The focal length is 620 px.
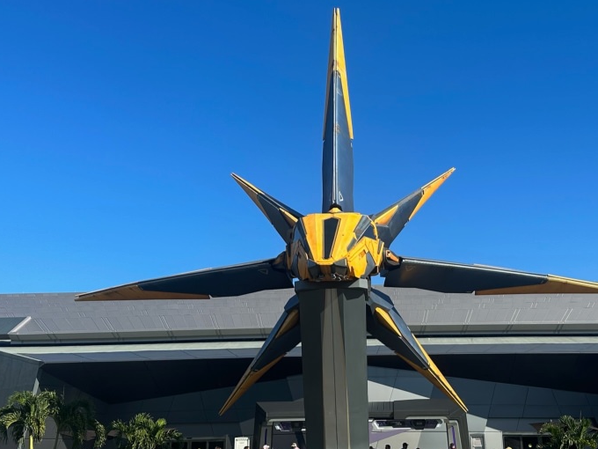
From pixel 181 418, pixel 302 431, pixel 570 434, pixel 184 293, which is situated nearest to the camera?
pixel 184 293

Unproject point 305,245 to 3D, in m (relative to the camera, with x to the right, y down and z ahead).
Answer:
(0.17, 0.49, 14.60)

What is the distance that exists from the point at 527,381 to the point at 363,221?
25.4 meters

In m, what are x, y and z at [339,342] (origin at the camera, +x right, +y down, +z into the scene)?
(0.98, 2.82, 14.66)

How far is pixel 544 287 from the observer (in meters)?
15.6

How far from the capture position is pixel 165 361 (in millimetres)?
34966

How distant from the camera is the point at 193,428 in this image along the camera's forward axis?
124 feet

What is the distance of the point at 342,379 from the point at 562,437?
53.5 feet

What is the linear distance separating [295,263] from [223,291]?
10.5 ft

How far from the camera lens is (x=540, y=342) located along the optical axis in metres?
35.1

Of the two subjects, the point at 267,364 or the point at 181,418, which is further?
the point at 181,418

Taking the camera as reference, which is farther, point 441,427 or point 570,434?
point 441,427

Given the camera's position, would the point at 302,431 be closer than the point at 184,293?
No

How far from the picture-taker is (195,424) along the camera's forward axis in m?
38.0

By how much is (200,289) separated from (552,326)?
88.1 ft

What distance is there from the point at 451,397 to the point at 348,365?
3402 millimetres

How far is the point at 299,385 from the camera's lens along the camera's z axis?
3704 cm

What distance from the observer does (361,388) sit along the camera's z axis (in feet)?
48.4

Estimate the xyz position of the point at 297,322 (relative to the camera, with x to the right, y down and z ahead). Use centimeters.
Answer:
(-2, 256, 1614)

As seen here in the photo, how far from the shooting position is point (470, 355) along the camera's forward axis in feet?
109

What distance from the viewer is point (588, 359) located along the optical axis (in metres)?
32.7

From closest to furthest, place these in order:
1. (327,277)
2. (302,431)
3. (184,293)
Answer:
(327,277) → (184,293) → (302,431)

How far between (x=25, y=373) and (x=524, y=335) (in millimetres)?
28632
